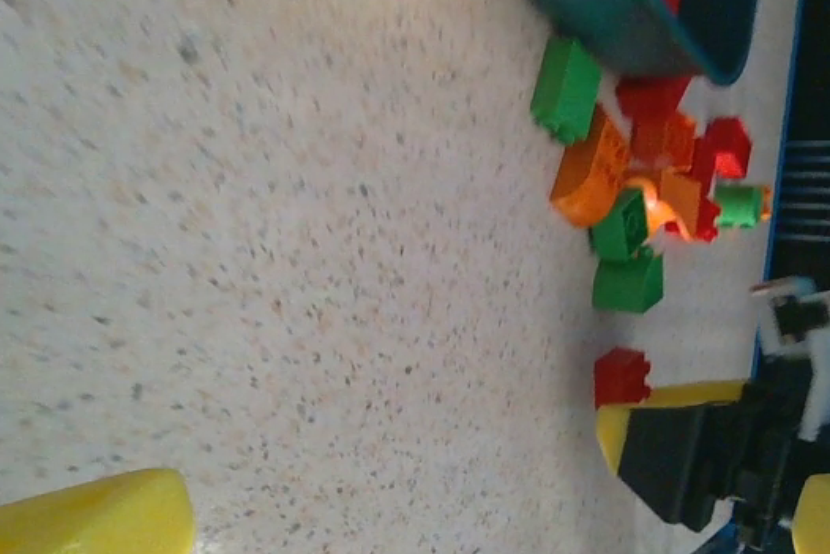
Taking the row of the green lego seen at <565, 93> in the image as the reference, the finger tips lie below it.
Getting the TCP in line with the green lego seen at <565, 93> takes 3.4 cm to the right and 1.9 cm up.
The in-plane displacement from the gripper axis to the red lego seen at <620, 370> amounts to 7.7 cm to the right and 14.2 cm down.
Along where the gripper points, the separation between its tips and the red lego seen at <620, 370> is 23.5 cm.
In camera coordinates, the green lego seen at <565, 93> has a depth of 29.1 cm.
